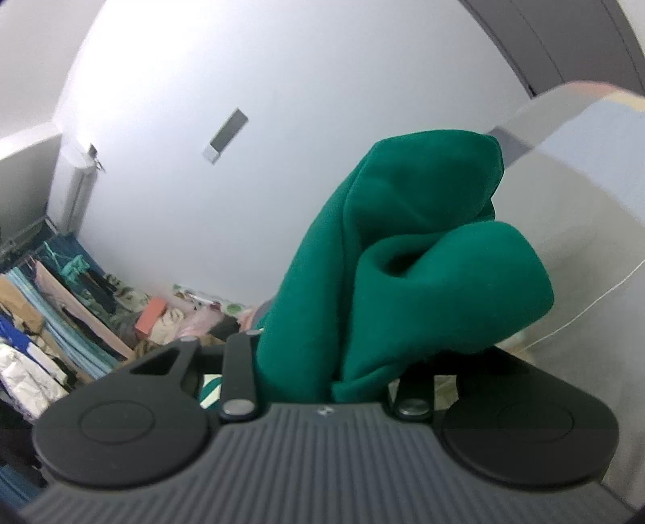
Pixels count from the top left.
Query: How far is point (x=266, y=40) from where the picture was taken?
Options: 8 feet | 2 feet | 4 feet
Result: 4 feet
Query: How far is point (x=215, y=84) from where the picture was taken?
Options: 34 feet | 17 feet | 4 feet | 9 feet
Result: 4 feet
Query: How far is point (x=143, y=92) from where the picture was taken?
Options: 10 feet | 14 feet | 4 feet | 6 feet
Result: 4 feet
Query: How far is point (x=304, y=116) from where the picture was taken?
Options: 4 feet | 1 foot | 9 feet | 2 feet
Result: 4 feet
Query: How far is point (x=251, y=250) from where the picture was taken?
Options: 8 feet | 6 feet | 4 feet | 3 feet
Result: 6 feet
